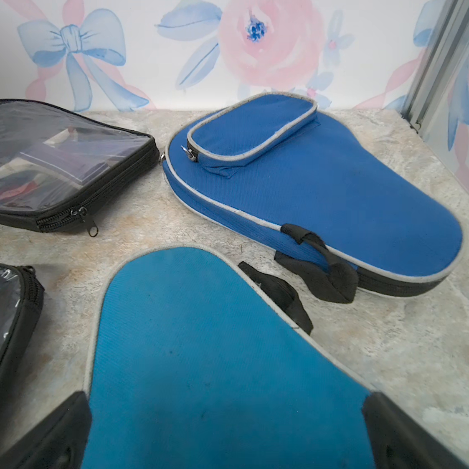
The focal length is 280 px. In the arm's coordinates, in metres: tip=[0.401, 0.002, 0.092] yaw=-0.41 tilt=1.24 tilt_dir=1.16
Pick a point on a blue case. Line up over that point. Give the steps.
Blue case: pixel (267, 166)
Where the gripper would land: (238, 447)
Error right in the picture ≈ 0.028 m
Error up in the picture ≈ 0.218 m
Picture right, in the arm's axes = (cos(yaw), sin(yaw)) = (cos(-0.41), sin(-0.41)) = (0.917, -0.399)
Picture up, in the arm's axes = (-sin(yaw), cos(yaw)) = (0.399, 0.917)
Move = error right × picture right + error up × picture up = 0.028 × (0.917, -0.399) + 0.218 × (0.399, 0.917) = (0.113, 0.189) m
Target = tip + move = (0.401, 0.002) + (0.113, 0.189) = (0.514, 0.191) m
Length of the move = √(0.113² + 0.189²) = 0.220 m
Lined up already (within 0.02 m)? 0.220 ≥ 0.02, so no
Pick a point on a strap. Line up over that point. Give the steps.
Strap: pixel (334, 286)
Where the gripper would land: (238, 447)
Error right in the picture ≈ 0.073 m
Error up in the picture ≈ 0.099 m
Picture right, in the arm's axes = (cos(yaw), sin(yaw)) = (cos(-0.41), sin(-0.41)) = (0.917, -0.399)
Picture up, in the arm's axes = (-sin(yaw), cos(yaw)) = (0.399, 0.917)
Move = error right × picture right + error up × picture up = 0.073 × (0.917, -0.399) + 0.099 × (0.399, 0.917) = (0.106, 0.062) m
Target = tip + move = (0.401, 0.002) + (0.106, 0.062) = (0.507, 0.064) m
Length of the move = √(0.106² + 0.062²) = 0.123 m
Lined up already (within 0.02 m)? 0.123 ≥ 0.02, so no
